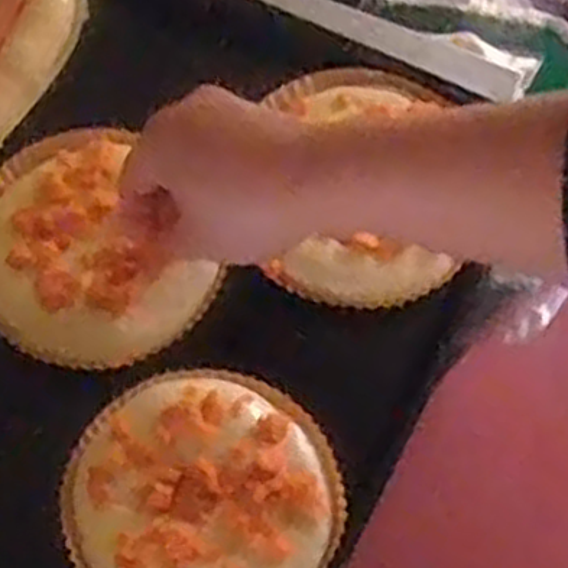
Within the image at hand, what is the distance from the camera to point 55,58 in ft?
2.224

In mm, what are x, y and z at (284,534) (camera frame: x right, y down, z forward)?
(1, 133, 558)

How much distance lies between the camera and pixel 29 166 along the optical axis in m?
0.647

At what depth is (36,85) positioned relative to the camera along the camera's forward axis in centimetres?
66.8

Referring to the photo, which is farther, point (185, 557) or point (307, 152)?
point (185, 557)

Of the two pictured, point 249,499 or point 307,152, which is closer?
point 307,152

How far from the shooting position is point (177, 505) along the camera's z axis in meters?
0.559

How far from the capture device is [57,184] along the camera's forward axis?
63.2 centimetres

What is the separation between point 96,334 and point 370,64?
0.245m

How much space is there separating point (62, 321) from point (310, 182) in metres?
0.187

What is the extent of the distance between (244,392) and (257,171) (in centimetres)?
15.0

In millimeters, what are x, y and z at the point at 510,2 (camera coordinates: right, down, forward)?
(247, -307, 1285)

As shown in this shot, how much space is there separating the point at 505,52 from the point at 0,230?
0.792 m

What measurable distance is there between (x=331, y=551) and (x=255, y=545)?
0.136 feet

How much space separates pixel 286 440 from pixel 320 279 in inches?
3.96

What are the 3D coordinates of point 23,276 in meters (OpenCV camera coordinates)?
(-0.150, -0.005, 0.608)

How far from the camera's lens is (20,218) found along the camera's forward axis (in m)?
0.622

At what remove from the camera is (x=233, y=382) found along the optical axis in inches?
23.48

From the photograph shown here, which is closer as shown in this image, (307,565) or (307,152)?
(307,152)

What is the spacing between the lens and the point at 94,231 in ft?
2.032

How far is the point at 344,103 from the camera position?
26.43 inches
